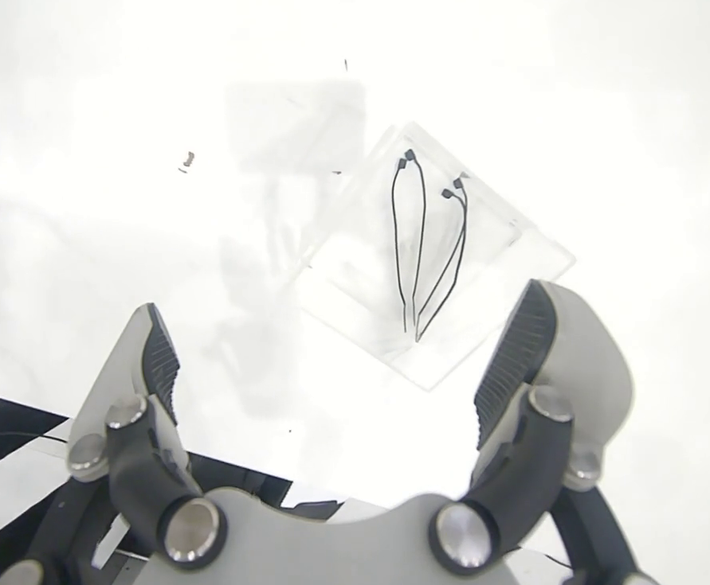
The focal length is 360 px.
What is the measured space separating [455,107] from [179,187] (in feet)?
0.47

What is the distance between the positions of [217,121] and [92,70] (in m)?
0.06

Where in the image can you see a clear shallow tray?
[349, 278]

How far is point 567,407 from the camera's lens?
75 millimetres

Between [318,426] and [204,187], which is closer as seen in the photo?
[204,187]

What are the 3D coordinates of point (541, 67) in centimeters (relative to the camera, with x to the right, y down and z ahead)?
(8.1, -10.0, 15.9)

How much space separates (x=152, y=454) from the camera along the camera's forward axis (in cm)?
7.1

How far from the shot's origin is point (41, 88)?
15.8 cm

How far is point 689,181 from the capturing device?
181 mm

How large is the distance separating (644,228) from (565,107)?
0.08 metres

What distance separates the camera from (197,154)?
17.3 cm

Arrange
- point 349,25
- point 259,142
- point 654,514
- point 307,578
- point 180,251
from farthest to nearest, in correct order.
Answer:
point 654,514 → point 180,251 → point 259,142 → point 349,25 → point 307,578

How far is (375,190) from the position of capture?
0.597ft

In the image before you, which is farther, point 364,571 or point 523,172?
point 523,172

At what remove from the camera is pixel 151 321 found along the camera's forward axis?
0.11 meters

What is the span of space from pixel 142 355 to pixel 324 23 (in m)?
0.15

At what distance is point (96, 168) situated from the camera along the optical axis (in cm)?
17.5

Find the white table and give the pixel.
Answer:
(31,127)

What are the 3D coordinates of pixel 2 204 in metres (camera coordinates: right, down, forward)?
(-0.196, -0.049, 0.182)
